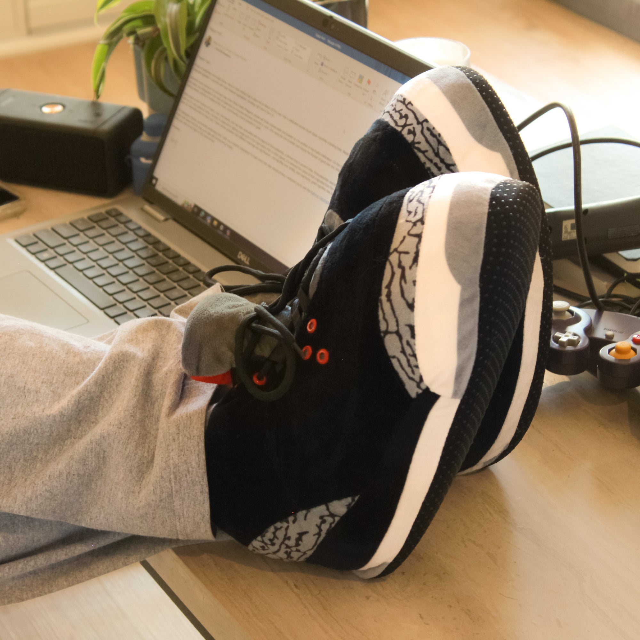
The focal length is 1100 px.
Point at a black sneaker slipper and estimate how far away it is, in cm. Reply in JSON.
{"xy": [446, 146], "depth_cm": 79.1}
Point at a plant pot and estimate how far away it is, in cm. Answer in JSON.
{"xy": [151, 87], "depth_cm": 130.9}
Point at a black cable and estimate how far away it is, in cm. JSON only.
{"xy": [576, 192], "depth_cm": 97.5}
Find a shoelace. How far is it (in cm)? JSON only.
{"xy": [270, 321], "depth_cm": 77.7}
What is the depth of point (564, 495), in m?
0.869
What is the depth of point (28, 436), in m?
0.799
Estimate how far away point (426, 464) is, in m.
0.735
